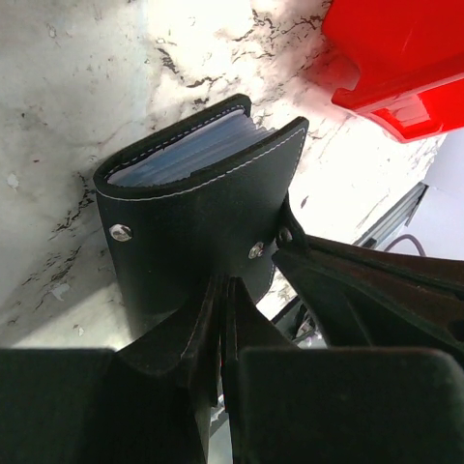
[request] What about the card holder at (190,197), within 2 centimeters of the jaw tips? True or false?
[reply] false
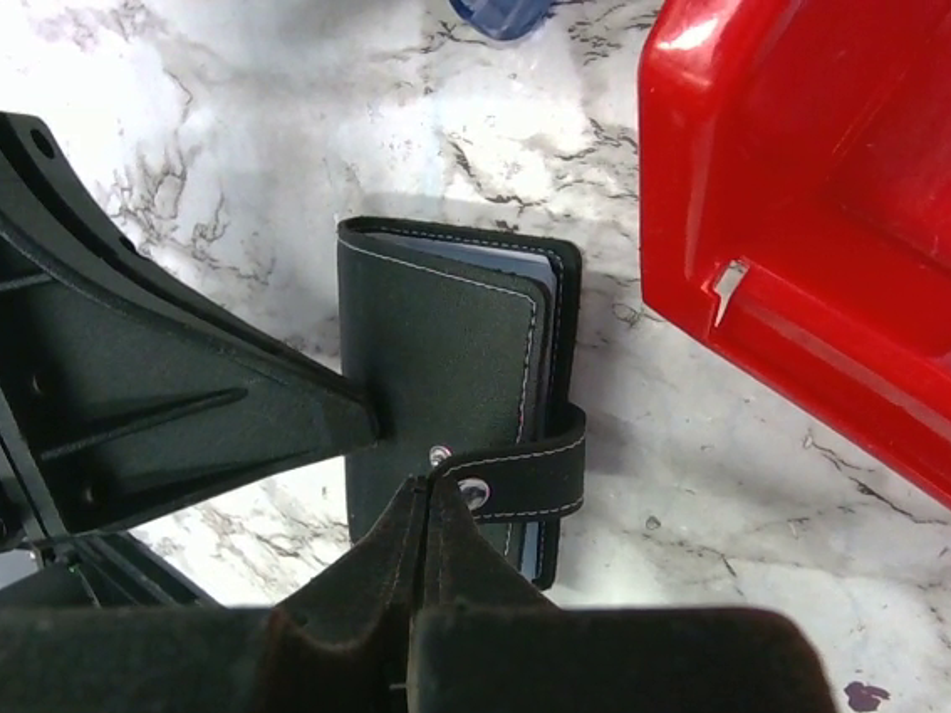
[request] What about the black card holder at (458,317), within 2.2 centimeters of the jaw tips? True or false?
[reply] false
